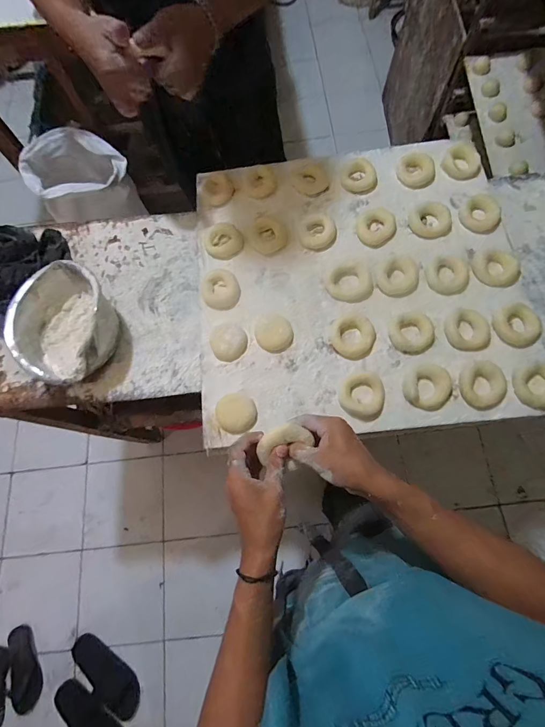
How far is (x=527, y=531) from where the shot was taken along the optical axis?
1.19m

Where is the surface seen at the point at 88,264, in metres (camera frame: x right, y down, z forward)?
(-0.366, -0.197, 0.703)

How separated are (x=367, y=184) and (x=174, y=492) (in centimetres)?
115.9

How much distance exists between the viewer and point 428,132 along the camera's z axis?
1.38 m

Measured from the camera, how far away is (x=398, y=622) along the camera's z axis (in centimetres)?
30.8

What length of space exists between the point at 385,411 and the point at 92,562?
1219 millimetres

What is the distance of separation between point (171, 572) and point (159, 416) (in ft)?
2.19

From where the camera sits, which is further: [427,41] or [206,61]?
[427,41]

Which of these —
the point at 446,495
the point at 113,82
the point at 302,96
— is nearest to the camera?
the point at 113,82

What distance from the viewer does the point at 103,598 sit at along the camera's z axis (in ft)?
3.92

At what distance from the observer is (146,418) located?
0.91 metres

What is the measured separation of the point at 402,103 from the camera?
1568 millimetres

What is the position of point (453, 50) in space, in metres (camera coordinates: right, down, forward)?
(0.595, -1.030, 1.164)

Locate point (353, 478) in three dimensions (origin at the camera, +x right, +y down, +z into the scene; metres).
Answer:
(0.089, 0.126, 0.386)

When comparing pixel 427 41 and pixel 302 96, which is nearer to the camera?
pixel 427 41

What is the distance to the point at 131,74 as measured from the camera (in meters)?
0.54

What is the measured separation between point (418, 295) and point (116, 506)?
1.23 metres

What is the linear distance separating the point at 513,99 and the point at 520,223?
0.66 metres

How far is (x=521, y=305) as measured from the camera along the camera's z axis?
1.938ft

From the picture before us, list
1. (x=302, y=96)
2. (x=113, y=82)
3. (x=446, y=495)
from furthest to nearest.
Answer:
(x=302, y=96) → (x=446, y=495) → (x=113, y=82)

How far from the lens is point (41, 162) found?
120.6 centimetres

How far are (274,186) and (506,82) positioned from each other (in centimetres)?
89.3
